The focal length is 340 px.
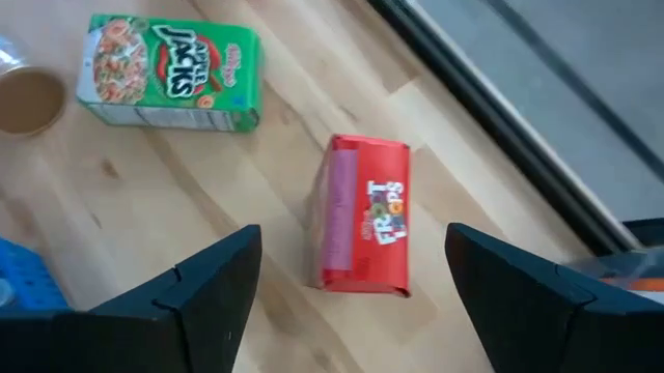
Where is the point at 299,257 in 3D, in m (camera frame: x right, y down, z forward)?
(-0.025, 0.056, 0.266)

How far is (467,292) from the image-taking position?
9.4cm

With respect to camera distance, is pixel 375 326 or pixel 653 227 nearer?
pixel 375 326

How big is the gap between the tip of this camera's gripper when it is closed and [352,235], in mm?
36

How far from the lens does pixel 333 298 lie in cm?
26.2

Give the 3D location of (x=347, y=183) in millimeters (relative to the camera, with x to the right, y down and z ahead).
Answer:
(8, -1, 152)

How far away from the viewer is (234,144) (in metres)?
0.283

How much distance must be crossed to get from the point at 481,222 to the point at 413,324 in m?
0.107

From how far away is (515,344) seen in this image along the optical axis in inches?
2.94

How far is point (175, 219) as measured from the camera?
0.262m

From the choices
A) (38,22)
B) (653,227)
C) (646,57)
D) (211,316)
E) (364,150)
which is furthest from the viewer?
(646,57)

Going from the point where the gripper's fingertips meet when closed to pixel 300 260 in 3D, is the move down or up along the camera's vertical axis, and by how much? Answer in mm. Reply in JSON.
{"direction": "down", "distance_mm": 40}

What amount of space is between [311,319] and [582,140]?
1.645 metres

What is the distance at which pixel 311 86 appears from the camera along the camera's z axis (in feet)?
1.000

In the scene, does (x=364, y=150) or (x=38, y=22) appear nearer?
(x=364, y=150)

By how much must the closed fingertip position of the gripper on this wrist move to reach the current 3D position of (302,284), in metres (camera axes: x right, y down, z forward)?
(-0.032, 0.058, 0.152)

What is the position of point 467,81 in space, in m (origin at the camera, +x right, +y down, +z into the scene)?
(0.125, -0.096, 0.306)

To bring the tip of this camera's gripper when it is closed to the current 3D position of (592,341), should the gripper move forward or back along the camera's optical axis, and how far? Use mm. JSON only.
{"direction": "back", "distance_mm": 54}

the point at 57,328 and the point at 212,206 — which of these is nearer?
the point at 57,328

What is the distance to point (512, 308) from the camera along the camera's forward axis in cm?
7.5

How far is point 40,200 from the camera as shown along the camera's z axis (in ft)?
0.830

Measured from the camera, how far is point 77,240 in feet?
0.818

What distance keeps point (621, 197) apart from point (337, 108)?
5.355 feet

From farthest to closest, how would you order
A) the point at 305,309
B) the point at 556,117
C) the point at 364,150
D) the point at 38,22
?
the point at 556,117, the point at 38,22, the point at 305,309, the point at 364,150

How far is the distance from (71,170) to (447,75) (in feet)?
1.082

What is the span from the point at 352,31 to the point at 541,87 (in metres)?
1.499

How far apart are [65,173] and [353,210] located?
24.5 cm
